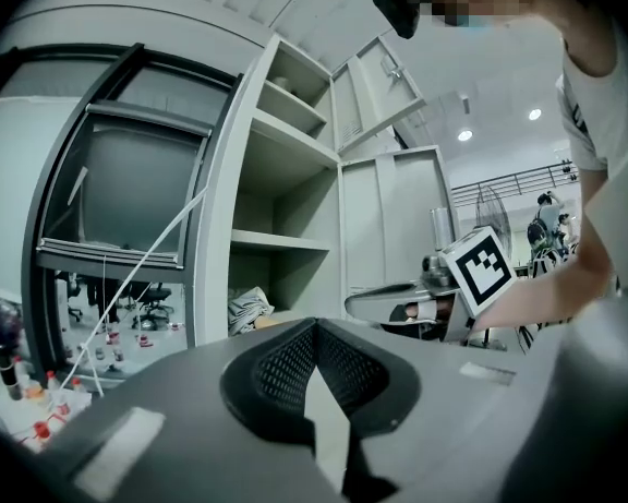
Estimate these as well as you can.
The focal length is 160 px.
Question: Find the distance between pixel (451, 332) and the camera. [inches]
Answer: Roughly 4.9 in from the viewpoint.

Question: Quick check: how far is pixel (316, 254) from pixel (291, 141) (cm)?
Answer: Just about 29.8 cm.

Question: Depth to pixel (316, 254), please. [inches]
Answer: Around 18.3 in.

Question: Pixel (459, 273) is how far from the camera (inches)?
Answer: 4.9 in or so.

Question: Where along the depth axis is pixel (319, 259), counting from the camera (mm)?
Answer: That's 454 mm.

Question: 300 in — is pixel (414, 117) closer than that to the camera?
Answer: Yep

